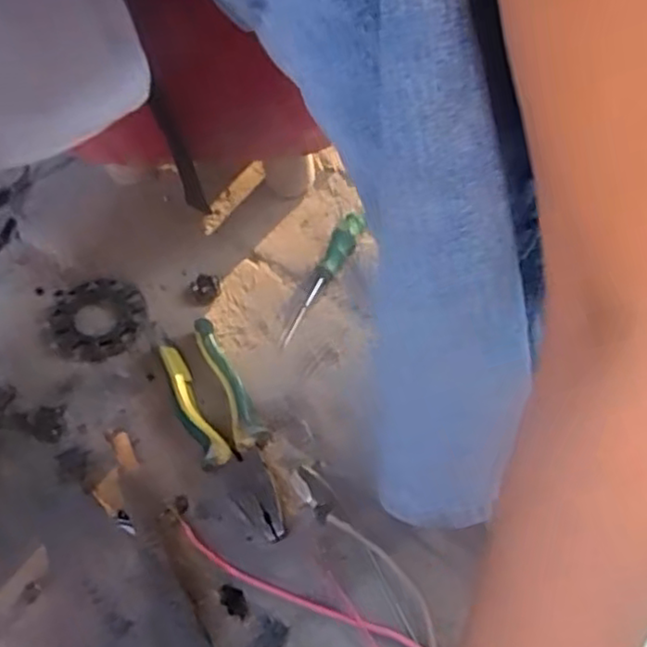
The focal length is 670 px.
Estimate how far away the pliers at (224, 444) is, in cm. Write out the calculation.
Opposite edges: (179, 340), (284, 539)
Real span across the view ≈ 16.9 cm
Span in pixels = sqrt((284 - 179)^2 + (539 - 340)^2) = 225 px
Depth = focal length * real span / span in pixels = 670 * 16.9 / 225 = 50.3 cm
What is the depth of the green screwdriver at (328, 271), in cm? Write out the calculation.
Opposite edges: (358, 212), (284, 347)
Real span across the view ≈ 13.2 cm
Span in pixels = sqrt((358 - 284)^2 + (347 - 212)^2) = 154 px
Depth = focal length * real span / span in pixels = 670 * 13.2 / 154 = 57.4 cm
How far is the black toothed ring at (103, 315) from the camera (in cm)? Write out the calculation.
Opposite edges: (45, 319), (147, 319)
Real span across the view ≈ 8.6 cm
Span in pixels = 147 - 45 = 102 px
Depth = focal length * real span / span in pixels = 670 * 8.6 / 102 = 56.5 cm
